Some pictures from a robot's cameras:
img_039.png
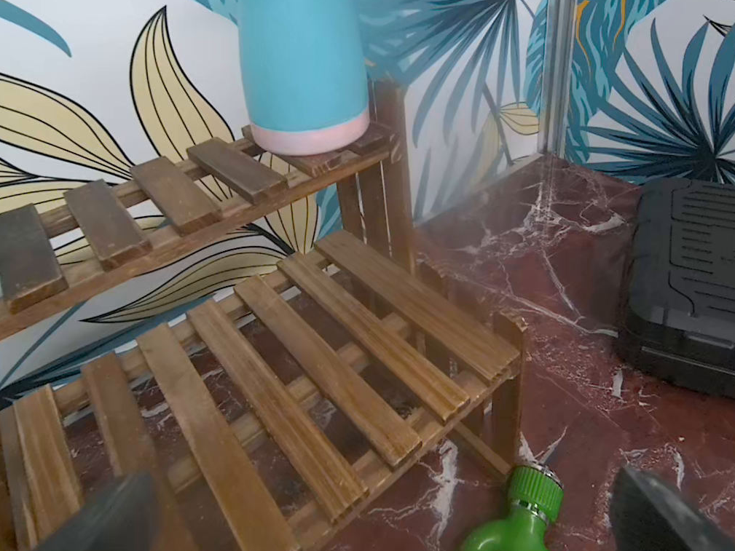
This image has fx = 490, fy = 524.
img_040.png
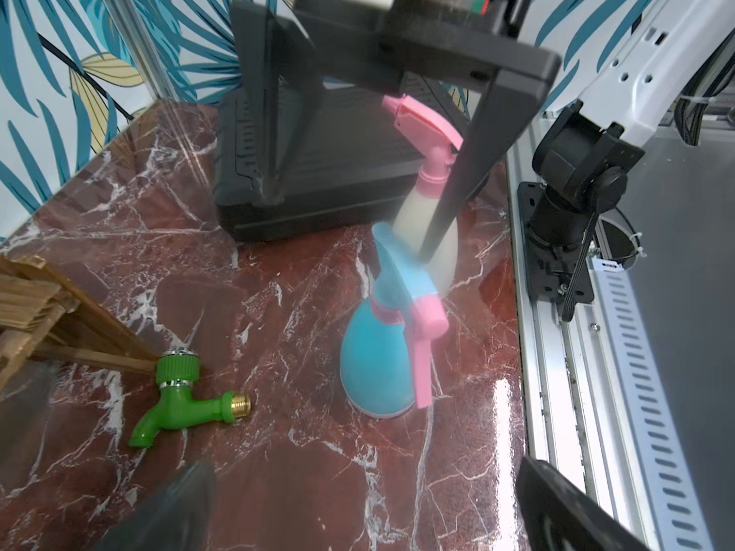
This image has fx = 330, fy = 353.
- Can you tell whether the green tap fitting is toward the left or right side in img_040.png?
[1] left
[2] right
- 1
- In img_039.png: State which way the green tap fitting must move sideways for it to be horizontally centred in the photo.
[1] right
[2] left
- 2
